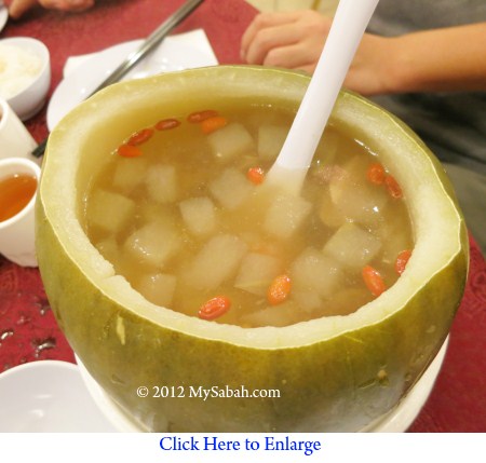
Prompt: Of the white ceramic dish at pixel (378, 425) and the surface at (140, 317), which is a longer way from the camera?
Response: The white ceramic dish at pixel (378, 425).

Prompt: Is it more than 20 cm from the camera to the red goji berry in soup at pixel (214, 308)? Reply YES or NO.
Response: YES.

Prompt: Range to the surface at (235, 362)?
Response: 37.7 cm.

Prompt: From where this photo was taken, how far away is the hollowed winter melon bowl at pixel (231, 354)?
Response: 37.6 cm.

Prompt: What's the camera depth reading for the surface at (338, 180)?
Response: 46.1 cm.

